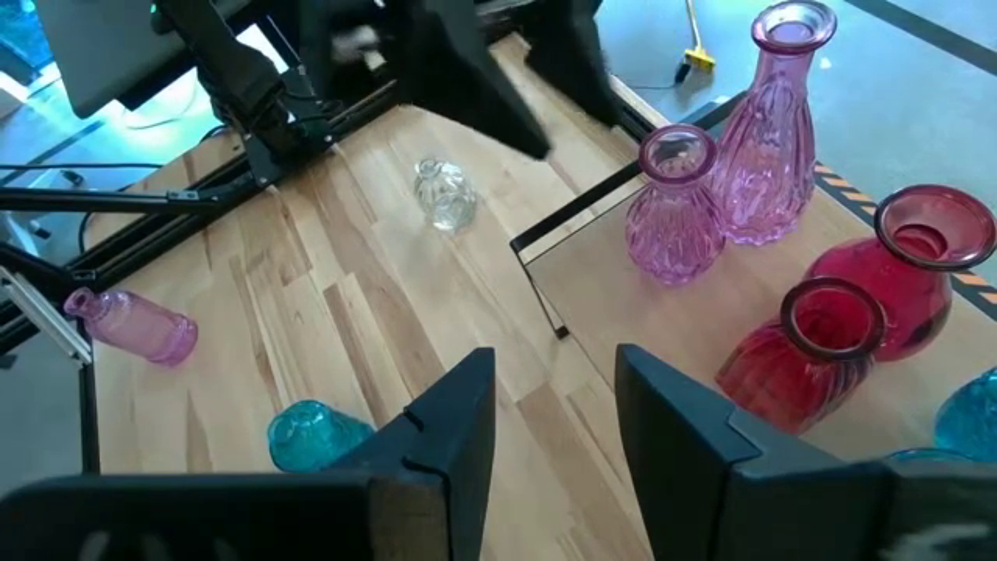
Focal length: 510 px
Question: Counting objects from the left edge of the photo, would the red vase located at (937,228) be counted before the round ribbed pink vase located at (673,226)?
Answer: no

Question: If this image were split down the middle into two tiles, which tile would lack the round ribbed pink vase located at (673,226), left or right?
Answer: left

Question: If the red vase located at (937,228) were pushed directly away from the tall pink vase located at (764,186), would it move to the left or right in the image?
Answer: right

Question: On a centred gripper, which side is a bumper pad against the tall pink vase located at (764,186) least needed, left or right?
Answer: left

